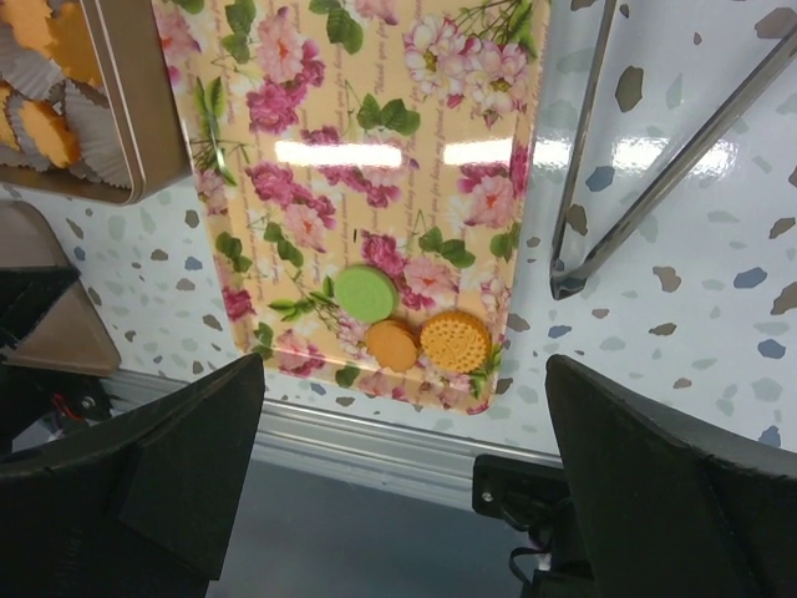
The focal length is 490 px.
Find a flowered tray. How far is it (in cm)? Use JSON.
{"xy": [358, 130], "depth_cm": 28.5}
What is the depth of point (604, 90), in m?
0.241
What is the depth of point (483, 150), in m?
0.270
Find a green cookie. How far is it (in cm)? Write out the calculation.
Position in the image: (366, 295)
Endpoints: (343, 271), (387, 315)
Size in the image = √((387 - 343)² + (315 - 271)²) = 62 px
True size ≈ 4.3 cm
Distance = focal length · true size / size in the image = 490 · 4.3 / 62 = 34.0 cm
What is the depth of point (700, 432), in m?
0.086
